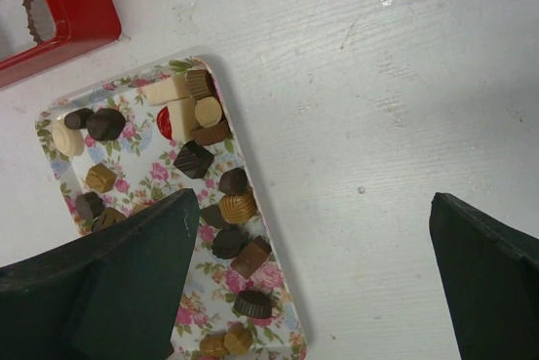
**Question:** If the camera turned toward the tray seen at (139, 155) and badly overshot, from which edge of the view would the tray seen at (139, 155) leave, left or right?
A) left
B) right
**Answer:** B) right

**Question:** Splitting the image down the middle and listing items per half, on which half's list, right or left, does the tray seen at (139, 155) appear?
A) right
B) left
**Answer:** B) left

